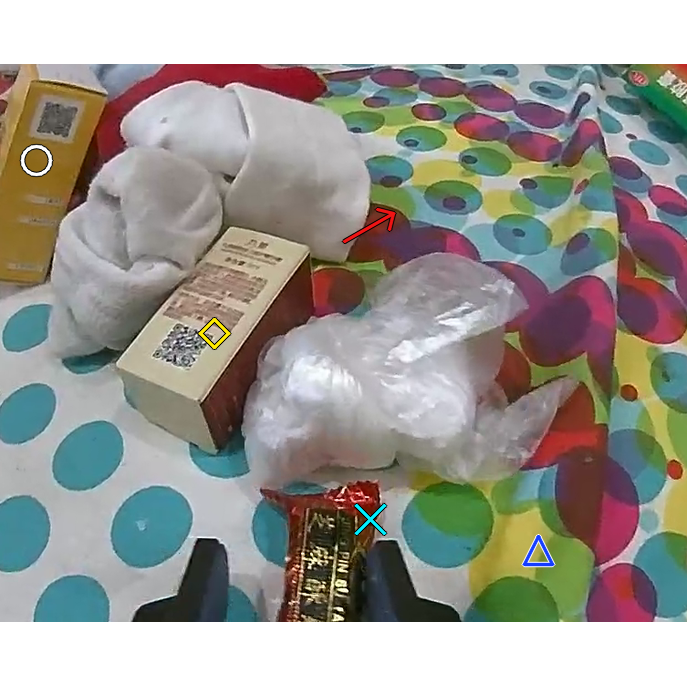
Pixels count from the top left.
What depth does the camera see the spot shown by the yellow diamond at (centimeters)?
about 15.0 cm
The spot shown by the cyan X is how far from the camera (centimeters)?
about 13.0 cm
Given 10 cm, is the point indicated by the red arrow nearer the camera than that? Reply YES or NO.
NO
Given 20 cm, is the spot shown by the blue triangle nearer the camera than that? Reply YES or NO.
YES
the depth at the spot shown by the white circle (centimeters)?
about 17.5 cm
